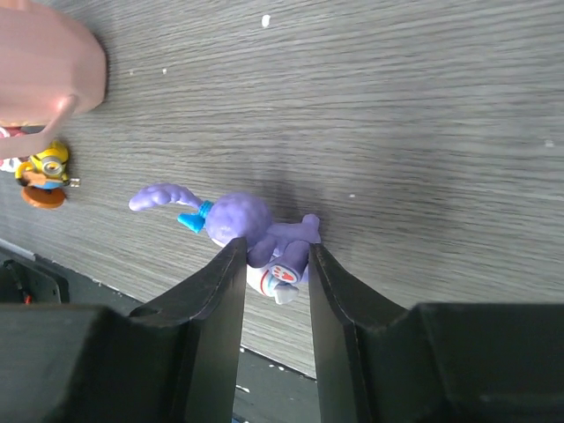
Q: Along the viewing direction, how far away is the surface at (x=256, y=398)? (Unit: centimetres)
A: 22.2 cm
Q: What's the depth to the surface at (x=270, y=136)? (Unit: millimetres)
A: 181 mm
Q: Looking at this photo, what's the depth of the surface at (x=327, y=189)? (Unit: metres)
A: 0.168 m
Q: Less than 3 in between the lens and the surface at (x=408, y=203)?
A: no
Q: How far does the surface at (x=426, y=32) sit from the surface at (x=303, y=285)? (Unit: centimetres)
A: 13.0 cm
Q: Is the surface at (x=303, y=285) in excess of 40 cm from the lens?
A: no
